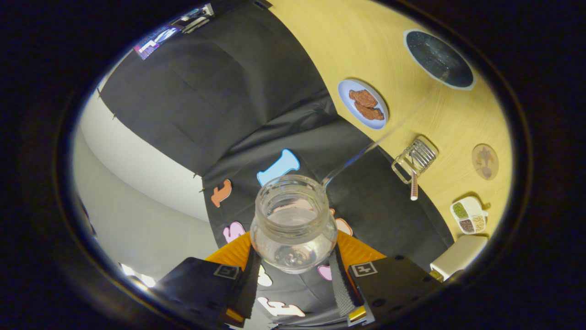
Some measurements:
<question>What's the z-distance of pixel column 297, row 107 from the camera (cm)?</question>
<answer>94.8 cm</answer>
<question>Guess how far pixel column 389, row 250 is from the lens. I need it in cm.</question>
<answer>46.4 cm</answer>
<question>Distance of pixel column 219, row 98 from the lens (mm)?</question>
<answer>689 mm</answer>
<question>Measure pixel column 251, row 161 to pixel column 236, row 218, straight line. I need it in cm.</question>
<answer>50.4 cm</answer>
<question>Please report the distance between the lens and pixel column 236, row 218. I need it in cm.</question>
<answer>98.5 cm</answer>
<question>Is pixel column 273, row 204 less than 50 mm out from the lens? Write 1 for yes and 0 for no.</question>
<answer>0</answer>
